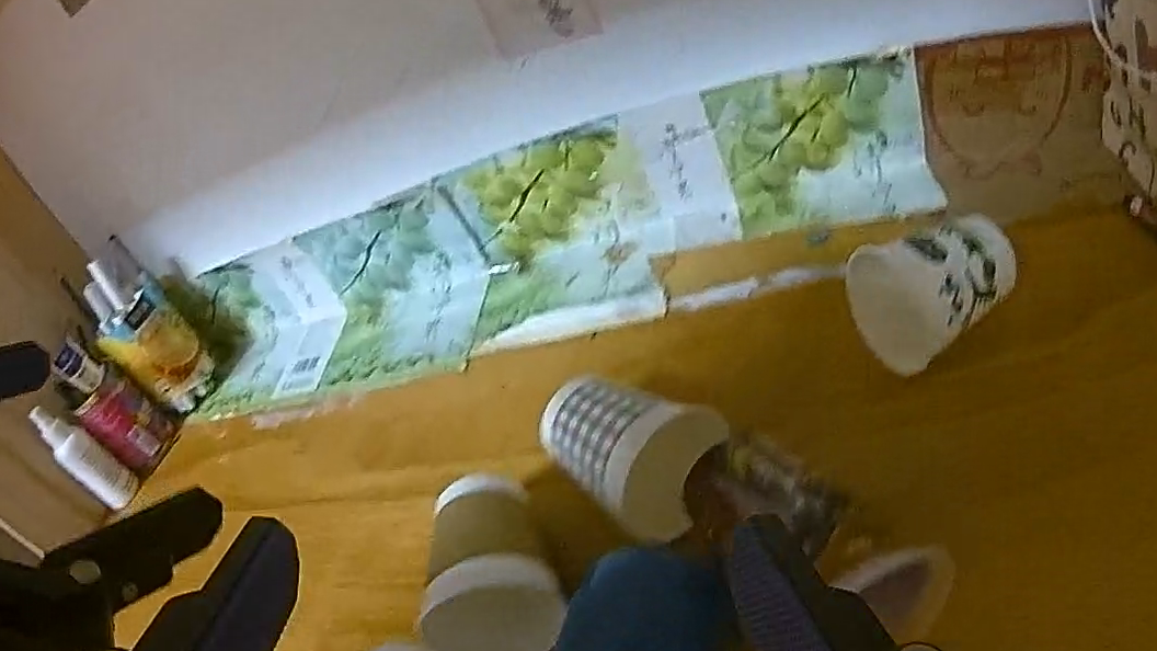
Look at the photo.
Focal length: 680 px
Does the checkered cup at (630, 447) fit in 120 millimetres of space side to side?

Yes

